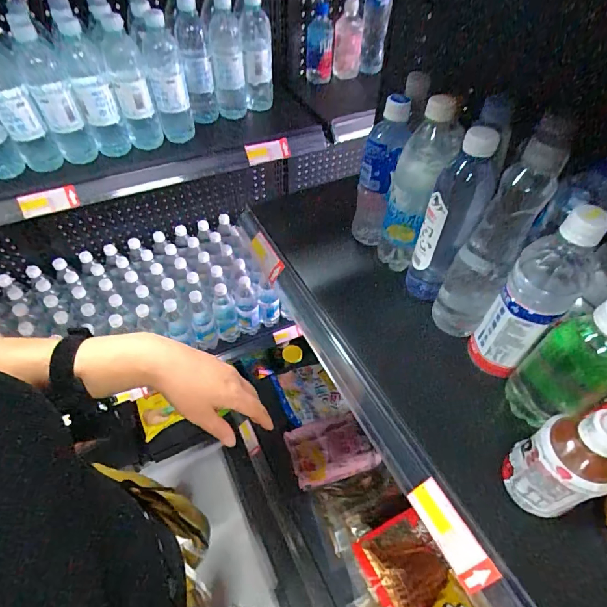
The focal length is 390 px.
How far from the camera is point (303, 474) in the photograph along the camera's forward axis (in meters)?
0.909

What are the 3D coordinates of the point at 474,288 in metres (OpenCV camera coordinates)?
(0.197, -0.018, 0.447)

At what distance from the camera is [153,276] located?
116.4 centimetres

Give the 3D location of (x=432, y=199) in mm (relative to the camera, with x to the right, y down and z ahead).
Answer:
(146, -118, 439)

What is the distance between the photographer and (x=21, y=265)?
3.488ft

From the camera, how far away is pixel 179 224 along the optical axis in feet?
4.000

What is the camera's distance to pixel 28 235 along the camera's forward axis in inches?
41.54

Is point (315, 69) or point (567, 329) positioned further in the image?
point (315, 69)

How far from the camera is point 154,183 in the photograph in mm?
807

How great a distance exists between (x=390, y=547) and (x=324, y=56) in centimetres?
116.2

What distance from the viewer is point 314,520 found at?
0.899 m

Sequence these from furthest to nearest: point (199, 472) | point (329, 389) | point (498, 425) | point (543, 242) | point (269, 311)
point (199, 472), point (269, 311), point (329, 389), point (498, 425), point (543, 242)

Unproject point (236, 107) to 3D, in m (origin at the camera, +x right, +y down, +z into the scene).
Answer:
(-0.163, -0.479, 0.945)

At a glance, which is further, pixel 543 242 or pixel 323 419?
pixel 323 419

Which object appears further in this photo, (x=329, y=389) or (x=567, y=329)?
(x=329, y=389)

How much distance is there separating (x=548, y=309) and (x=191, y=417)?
372 millimetres

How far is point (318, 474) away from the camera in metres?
0.898

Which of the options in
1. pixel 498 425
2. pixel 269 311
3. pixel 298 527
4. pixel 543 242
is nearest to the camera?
pixel 543 242

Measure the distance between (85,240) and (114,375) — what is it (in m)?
0.915

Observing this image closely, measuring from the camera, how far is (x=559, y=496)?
0.328 meters

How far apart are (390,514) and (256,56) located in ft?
3.501

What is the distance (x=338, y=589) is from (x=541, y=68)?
0.964 metres

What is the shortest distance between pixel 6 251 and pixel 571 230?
1.253 meters
